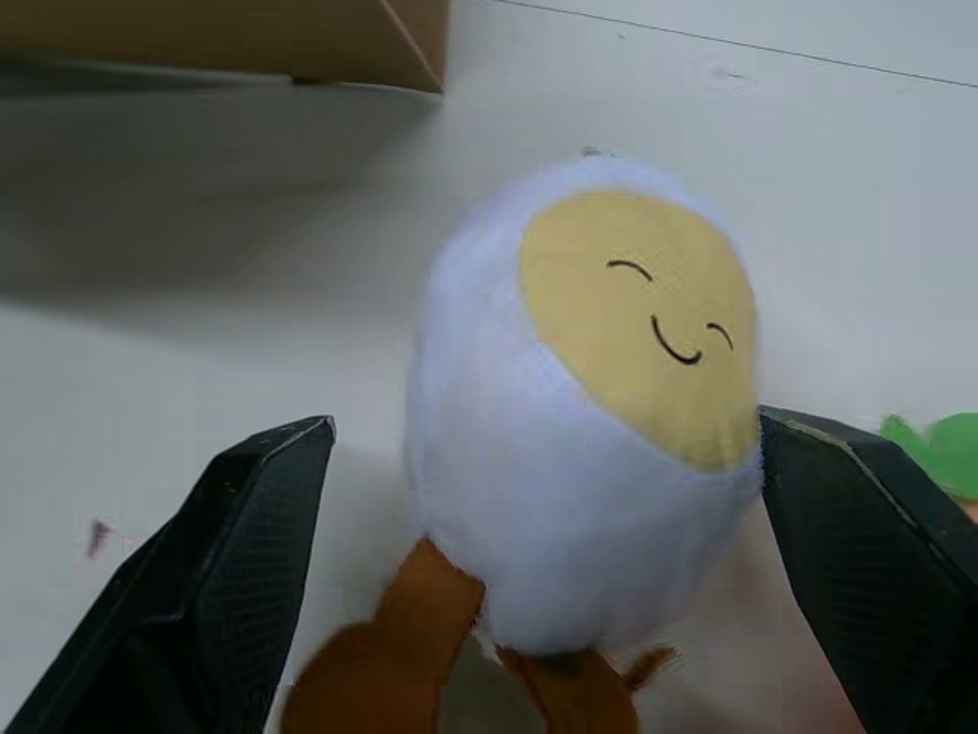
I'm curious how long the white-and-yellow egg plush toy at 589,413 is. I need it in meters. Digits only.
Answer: 0.084
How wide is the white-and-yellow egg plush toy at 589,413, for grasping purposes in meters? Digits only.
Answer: 0.055
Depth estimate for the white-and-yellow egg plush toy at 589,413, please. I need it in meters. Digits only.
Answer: 0.076
